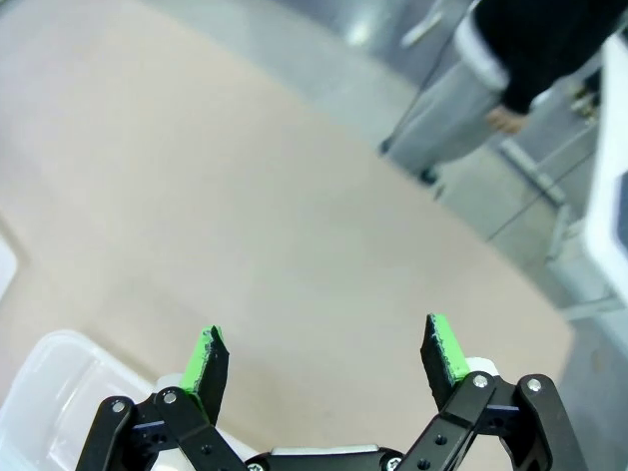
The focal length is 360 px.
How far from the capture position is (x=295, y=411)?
0.361m

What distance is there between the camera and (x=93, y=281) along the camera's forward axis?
1.164 ft

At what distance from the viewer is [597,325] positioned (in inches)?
60.57

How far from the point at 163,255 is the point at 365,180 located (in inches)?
10.40

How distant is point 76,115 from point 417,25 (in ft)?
6.667

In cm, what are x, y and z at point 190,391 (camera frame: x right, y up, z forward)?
(-3.7, -4.7, 9.8)

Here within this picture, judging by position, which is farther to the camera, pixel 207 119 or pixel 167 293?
pixel 207 119

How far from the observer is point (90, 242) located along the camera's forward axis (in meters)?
0.366

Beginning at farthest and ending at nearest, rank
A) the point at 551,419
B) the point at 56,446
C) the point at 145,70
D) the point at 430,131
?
the point at 430,131 > the point at 145,70 > the point at 56,446 > the point at 551,419

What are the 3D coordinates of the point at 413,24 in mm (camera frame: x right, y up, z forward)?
(593, 1261, 1858)

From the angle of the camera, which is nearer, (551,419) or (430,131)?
(551,419)

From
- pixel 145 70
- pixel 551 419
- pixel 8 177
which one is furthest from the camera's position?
pixel 145 70

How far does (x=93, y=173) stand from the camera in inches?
15.34

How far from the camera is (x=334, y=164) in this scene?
17.96 inches

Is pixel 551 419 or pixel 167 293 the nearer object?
pixel 551 419

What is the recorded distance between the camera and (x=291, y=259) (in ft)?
1.343

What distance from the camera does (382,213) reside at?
0.450m

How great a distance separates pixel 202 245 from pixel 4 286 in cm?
26.7

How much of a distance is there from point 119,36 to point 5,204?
1.010 feet

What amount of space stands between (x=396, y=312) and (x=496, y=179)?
1.574 meters

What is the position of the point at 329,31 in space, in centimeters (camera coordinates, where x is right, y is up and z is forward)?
(8.4, 108.3, 171.9)

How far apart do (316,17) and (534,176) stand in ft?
4.880

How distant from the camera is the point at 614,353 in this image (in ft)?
4.993
